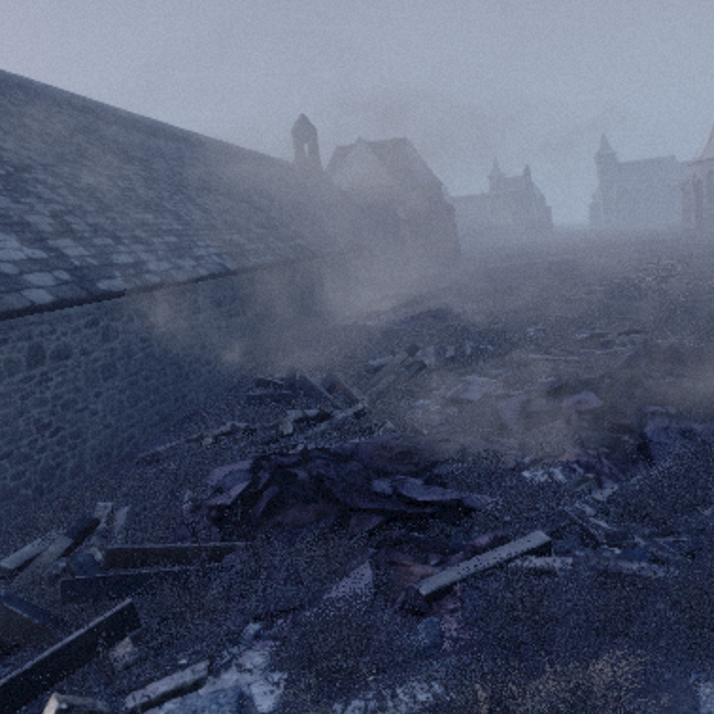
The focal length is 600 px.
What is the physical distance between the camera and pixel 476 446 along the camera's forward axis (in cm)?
804

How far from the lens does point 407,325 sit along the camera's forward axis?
2148 centimetres

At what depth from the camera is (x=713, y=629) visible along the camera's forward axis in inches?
169

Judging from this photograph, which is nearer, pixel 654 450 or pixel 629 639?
pixel 629 639

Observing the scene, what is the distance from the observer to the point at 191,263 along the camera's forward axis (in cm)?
1390

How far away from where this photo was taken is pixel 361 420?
984cm

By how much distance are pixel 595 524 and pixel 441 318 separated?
15843mm

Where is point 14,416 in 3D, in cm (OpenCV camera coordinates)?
(-465, 78, 860)

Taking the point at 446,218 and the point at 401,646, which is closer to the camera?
the point at 401,646

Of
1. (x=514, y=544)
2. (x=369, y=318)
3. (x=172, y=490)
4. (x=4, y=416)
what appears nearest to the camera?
(x=514, y=544)

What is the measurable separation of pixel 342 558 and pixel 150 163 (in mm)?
16662

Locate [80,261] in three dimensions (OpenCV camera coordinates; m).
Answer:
(-4.77, -1.68, 10.69)

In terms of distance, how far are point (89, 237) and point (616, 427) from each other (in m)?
9.91

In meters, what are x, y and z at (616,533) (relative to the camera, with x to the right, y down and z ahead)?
(2.46, 1.65, 5.69)

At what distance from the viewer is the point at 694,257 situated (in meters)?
33.8

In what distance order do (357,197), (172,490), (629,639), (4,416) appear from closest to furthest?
1. (629,639)
2. (172,490)
3. (4,416)
4. (357,197)

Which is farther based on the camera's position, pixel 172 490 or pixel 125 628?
pixel 172 490

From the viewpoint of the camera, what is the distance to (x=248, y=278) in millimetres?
16734

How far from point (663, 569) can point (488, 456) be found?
9.78 ft

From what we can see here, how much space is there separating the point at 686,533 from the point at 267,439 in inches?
231

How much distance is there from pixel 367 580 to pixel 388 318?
17.6m

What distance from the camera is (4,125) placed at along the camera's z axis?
1372cm

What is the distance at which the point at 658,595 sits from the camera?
15.1 feet
